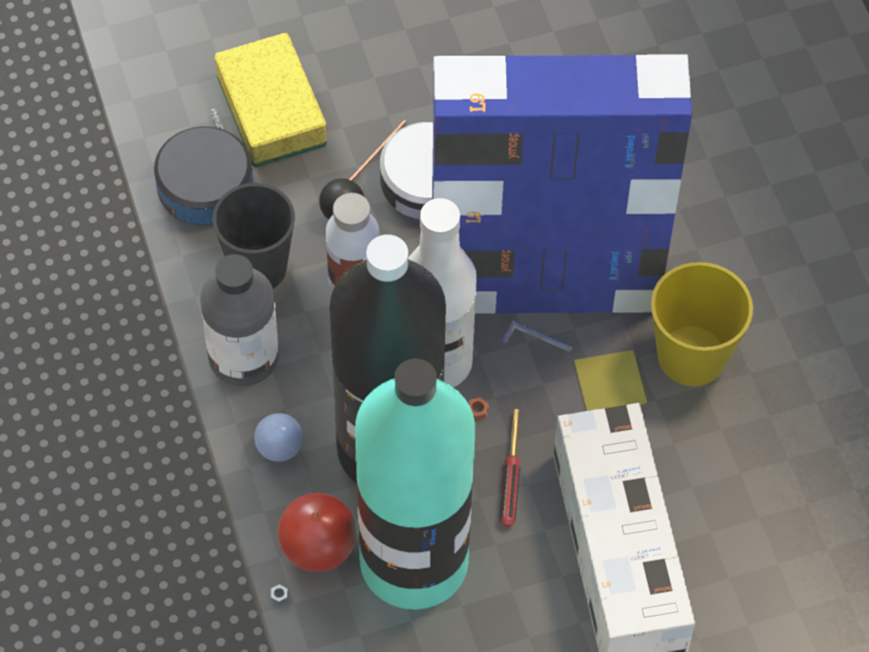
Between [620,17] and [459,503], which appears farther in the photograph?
[620,17]

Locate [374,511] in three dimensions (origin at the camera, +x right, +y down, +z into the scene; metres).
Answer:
(-0.045, 0.139, 1.956)

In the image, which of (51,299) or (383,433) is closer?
(383,433)

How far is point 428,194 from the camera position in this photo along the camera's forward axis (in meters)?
2.24

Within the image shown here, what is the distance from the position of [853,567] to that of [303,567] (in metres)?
0.45

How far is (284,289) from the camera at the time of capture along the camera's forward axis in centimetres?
223.2

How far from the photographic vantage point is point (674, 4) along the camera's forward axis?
2.39 m

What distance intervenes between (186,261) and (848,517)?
0.60 metres

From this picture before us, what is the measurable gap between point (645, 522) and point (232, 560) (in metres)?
0.94

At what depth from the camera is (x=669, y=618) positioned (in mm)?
2007

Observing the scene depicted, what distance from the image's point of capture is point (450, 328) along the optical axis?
2.10 metres

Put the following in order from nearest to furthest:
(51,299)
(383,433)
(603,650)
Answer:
(383,433) → (603,650) → (51,299)

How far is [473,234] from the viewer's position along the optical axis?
6.921 ft

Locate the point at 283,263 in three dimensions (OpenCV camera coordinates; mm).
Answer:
(-128, -53, 2202)

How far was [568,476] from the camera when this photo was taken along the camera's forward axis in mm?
2084

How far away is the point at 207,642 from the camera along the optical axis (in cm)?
285.0

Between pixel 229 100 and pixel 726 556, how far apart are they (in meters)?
0.60

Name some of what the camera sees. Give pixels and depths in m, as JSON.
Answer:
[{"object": "cup", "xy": [256, 227], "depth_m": 2.230}, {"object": "bottle", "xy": [415, 487], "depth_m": 1.893}]
